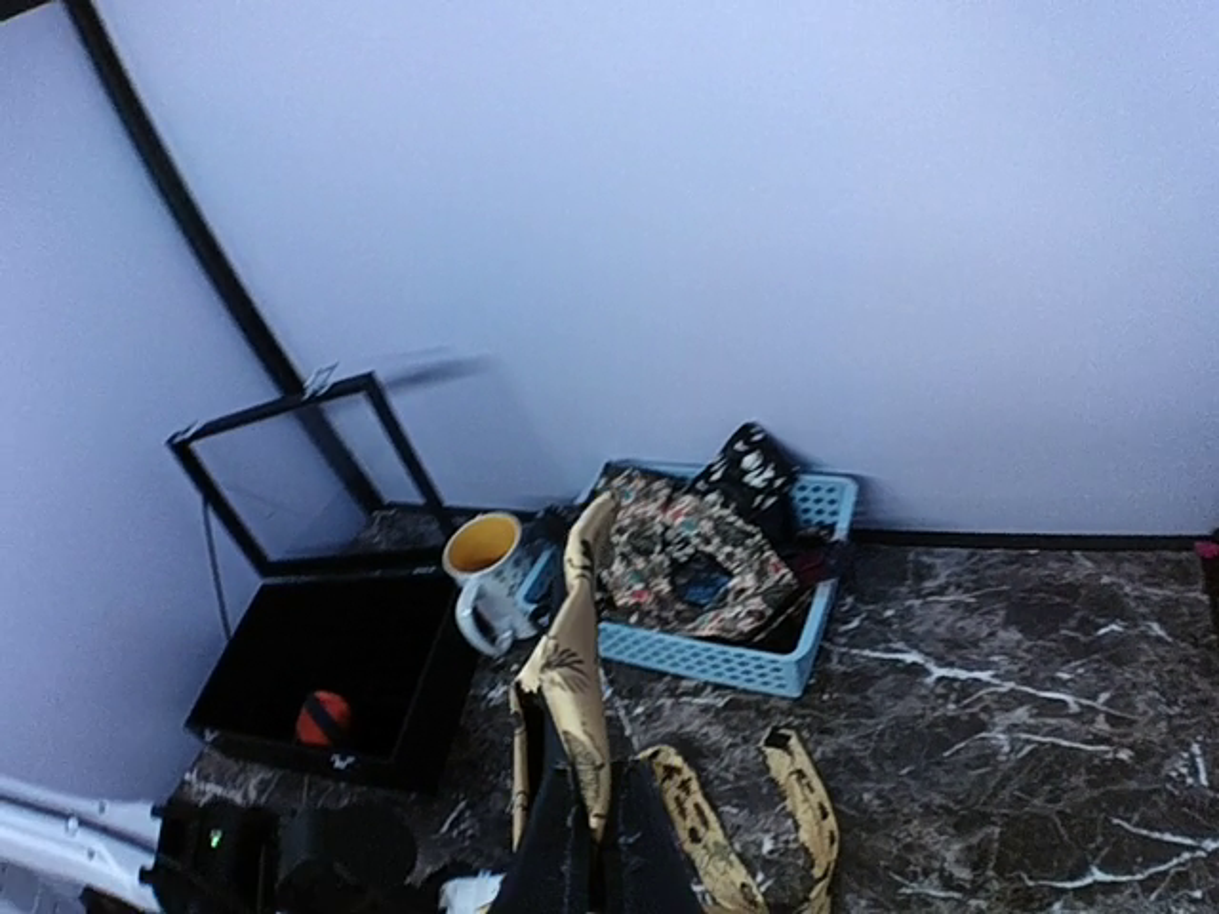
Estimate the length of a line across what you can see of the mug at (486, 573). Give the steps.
Actual span ≈ 14.9 cm
Edges: (477, 517), (500, 654)
Span in pixels = √((500 − 477)² + (654 − 517)²) = 139 px
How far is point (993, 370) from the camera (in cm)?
48.1
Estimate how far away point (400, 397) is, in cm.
82.8
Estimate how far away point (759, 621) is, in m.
0.504
